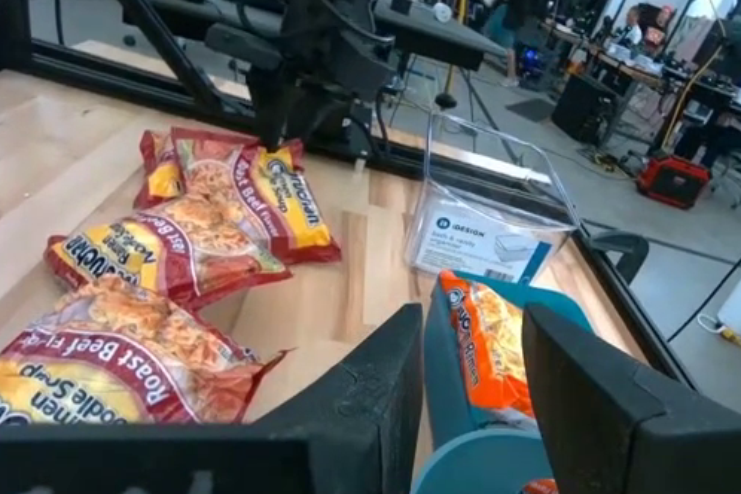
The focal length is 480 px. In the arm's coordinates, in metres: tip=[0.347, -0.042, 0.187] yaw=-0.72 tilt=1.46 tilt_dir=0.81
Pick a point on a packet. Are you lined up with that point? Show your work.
Packet: at (176, 250)
Spot straight below the gripper: below the image
Error right in the image: about -0.137 m
Error up in the image: about 0.176 m
Image right, in the arm's axes = (cos(yaw), sin(yaw)) = (cos(-0.72), sin(-0.72)) = (0.752, -0.659)
Image up, in the arm's axes = (-sin(yaw), cos(yaw)) = (0.659, 0.752)
Move = error right * image right + error up * image up = -0.137 * (0.752, -0.659) + 0.176 * (0.659, 0.752) = (0.013, 0.223) m
New position = tip + move = (0.347, -0.042) + (0.013, 0.223) = (0.360, 0.181) m
Length of the move = sqrt(0.013^2 + 0.223^2) = 0.223 m
Lined up (within 0.02 m)? 0.223 >= 0.02, so no
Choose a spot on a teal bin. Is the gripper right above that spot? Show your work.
Teal bin: at (493, 457)
Spot straight below the gripper: below the image
Error right in the image: about 0.045 m
Error up in the image: about 0.040 m
Image right, in the arm's axes = (cos(yaw), sin(yaw)) = (cos(-0.72), sin(-0.72)) = (0.752, -0.659)
Image up, in the arm's axes = (-sin(yaw), cos(yaw)) = (0.659, 0.752)
Move = error right * image right + error up * image up = 0.045 * (0.752, -0.659) + 0.040 * (0.659, 0.752) = (0.060, 0.000) m
New position = tip + move = (0.347, -0.042) + (0.060, 0.000) = (0.407, -0.042) m
Length of the move = sqrt(0.060^2 + 0.000^2) = 0.060 m
Lined up (within 0.02 m)? 0.060 >= 0.02, so no
